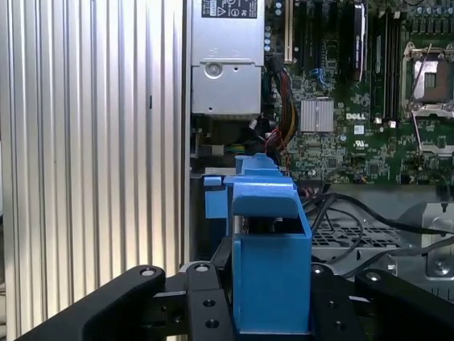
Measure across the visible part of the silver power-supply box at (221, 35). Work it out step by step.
Real size ≈ 6.4 cm
Endpoints: (191, 35), (263, 35)
Size in the image = 263 - 191 = 72 px
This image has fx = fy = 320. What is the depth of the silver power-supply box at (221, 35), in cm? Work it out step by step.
Depth = focal length × real size / size in the image = 320 × 6.4 / 72 = 28.4 cm
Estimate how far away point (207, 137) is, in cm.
34.7
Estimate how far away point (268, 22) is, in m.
0.42
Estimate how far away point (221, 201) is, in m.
0.30
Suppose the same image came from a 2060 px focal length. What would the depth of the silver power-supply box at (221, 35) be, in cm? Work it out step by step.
Depth = focal length × real size / size in the image = 2060 × 6.4 / 72 = 183.1 cm
